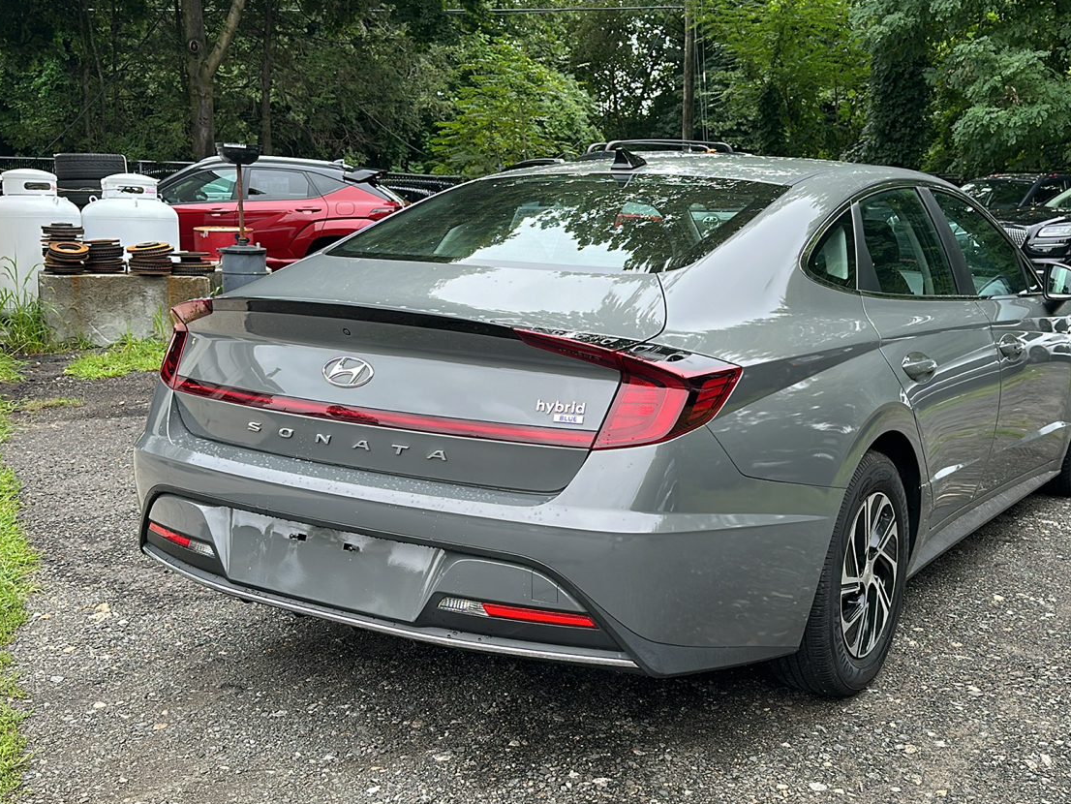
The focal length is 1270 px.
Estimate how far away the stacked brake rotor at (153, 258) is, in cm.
997.7
